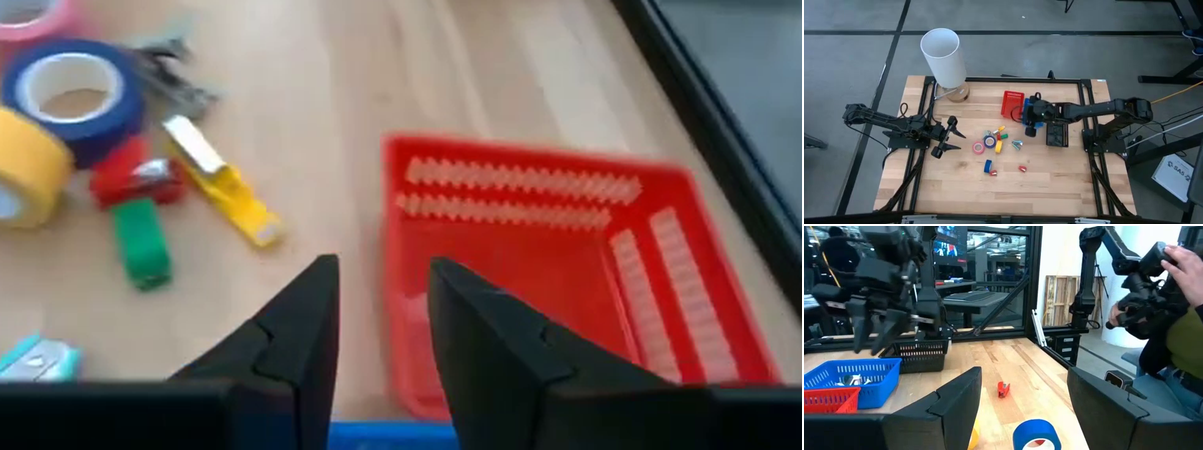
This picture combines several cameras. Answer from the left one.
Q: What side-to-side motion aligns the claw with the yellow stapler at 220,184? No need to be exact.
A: left by 0.07 metres
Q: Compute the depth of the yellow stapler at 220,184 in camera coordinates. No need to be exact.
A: around 0.24 metres
